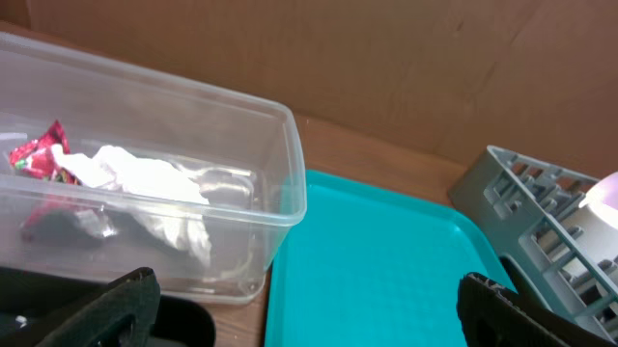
Does the teal tray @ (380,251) sit on the left-hand side of the gripper in this picture? Answer yes or no.
=> No.
Looking down the gripper's axis, how far ahead of the tips is the teal tray? A rough figure will do.
=> 229 millimetres.
